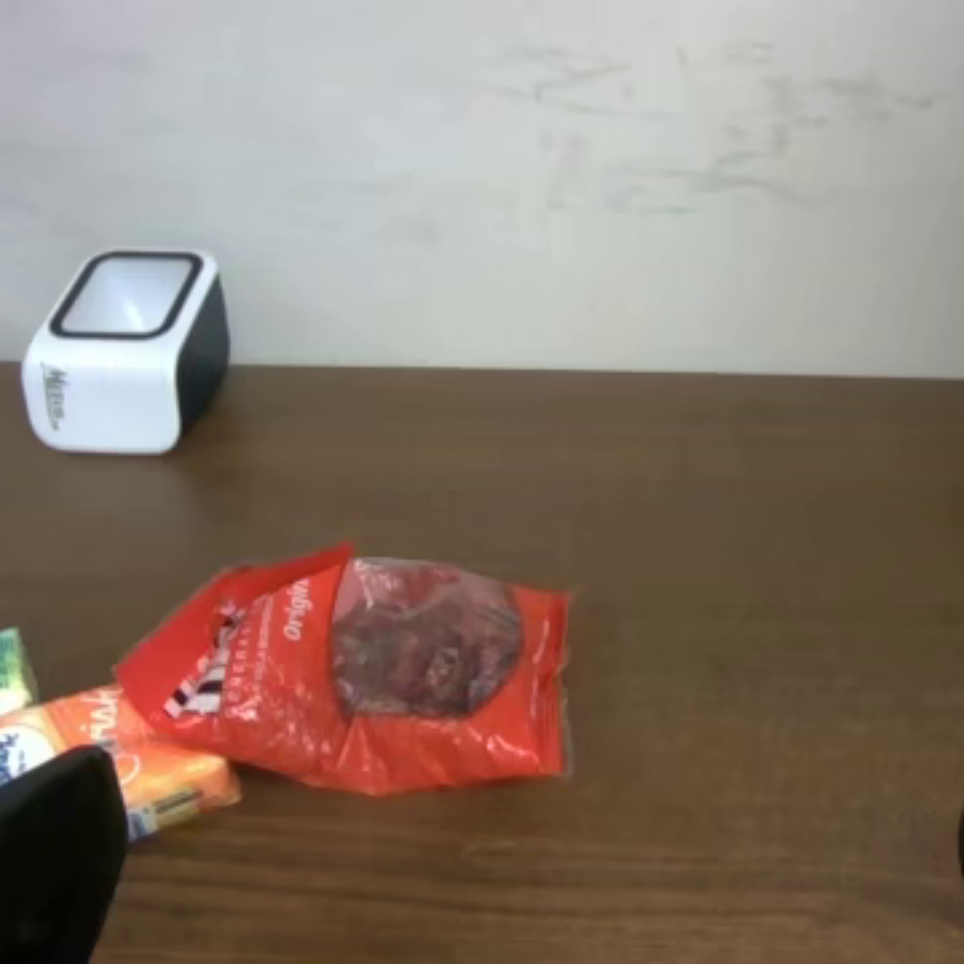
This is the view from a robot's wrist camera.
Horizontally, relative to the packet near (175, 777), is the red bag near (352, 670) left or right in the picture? Right.
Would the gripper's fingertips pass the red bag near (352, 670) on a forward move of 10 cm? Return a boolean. False
